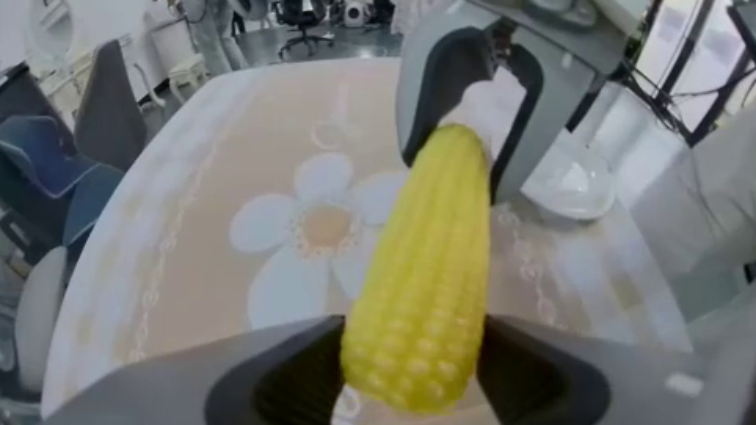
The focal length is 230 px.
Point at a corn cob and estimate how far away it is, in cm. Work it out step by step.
Pixel: (427, 267)
Opposite edges: (376, 249), (487, 289)
Span in pixels = sqrt((487 - 376)^2 + (289 - 249)^2) = 118 px
Actual span ≈ 4.3 cm
Distance = focal length * actual span / span in pixels = 230 * 4.3 / 118 = 8.4 cm
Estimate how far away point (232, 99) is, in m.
0.322
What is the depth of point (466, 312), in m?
0.071
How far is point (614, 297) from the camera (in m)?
0.155
